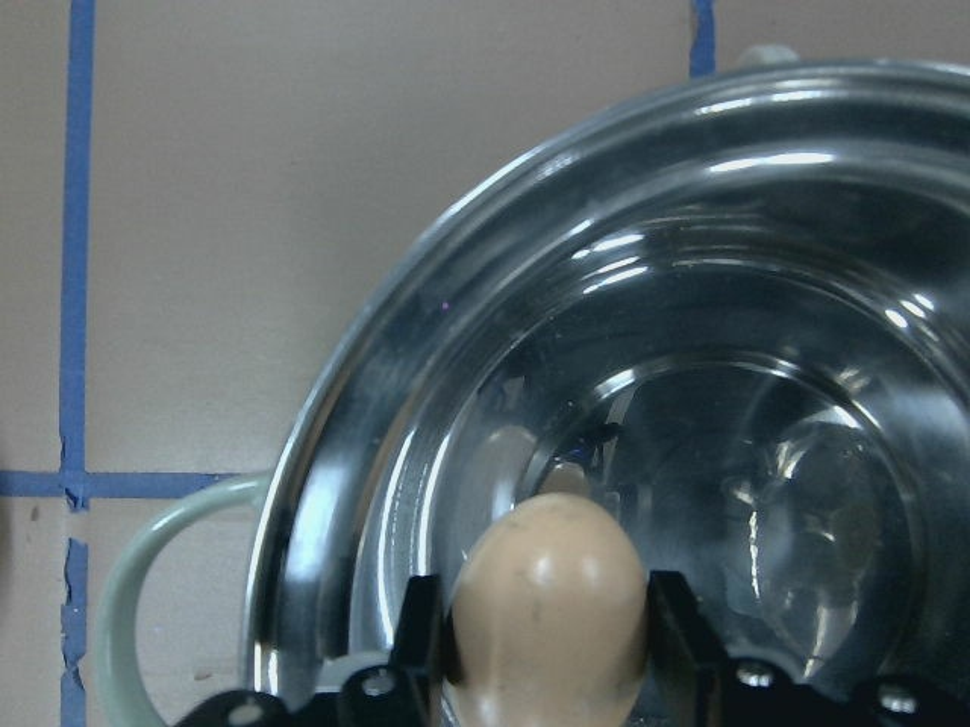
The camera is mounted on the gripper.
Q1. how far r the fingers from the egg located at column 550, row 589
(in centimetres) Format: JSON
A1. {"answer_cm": 2.1}

